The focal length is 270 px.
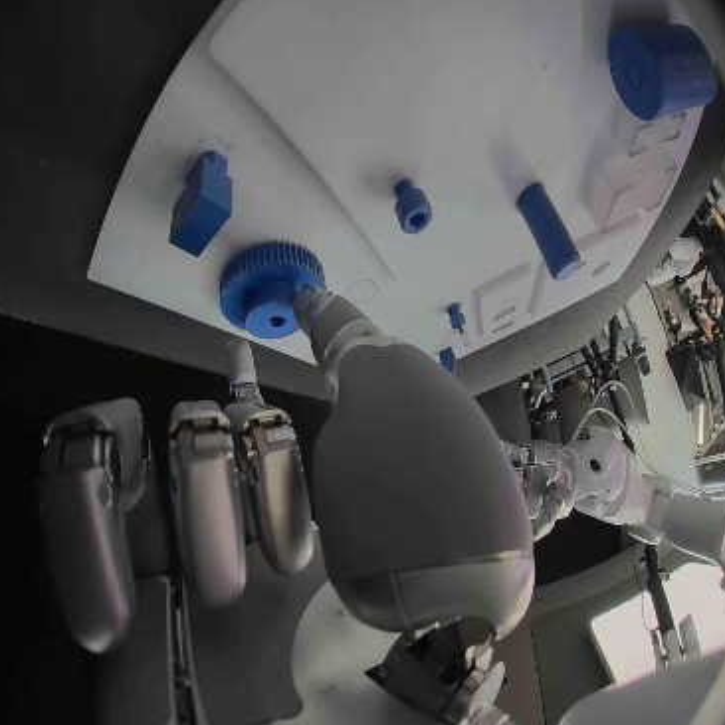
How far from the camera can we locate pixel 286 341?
20.0 cm

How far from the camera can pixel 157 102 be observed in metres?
0.050

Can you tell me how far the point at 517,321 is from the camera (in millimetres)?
302

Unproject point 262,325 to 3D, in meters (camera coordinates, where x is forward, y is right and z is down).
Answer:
(0.135, -0.053, -0.016)

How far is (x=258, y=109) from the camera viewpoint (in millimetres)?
67

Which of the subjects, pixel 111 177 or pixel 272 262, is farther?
pixel 272 262

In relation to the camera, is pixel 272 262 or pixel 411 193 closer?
pixel 411 193

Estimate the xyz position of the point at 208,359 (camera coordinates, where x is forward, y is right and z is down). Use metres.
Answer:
(0.195, -0.126, -0.003)

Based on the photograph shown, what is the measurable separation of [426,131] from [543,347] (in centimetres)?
56.4

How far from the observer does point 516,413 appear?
132.3cm

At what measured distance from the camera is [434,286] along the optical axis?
7.41 inches

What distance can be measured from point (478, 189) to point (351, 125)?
0.213 ft

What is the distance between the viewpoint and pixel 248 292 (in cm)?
12.4

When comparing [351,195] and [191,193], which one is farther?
[351,195]

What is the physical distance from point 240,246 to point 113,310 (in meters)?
0.092

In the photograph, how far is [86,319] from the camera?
0.105m

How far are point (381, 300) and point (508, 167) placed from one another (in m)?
0.109

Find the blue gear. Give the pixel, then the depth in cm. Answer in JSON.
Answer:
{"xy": [260, 288], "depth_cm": 12.2}
